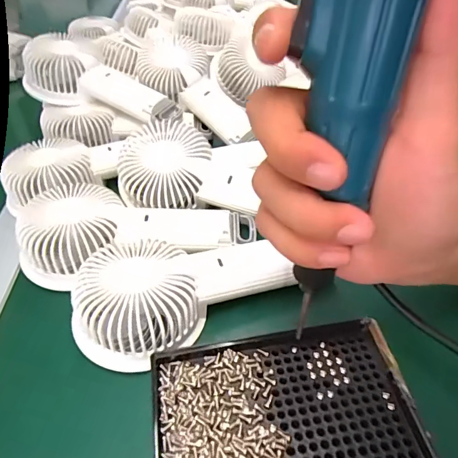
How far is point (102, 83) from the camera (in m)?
0.392
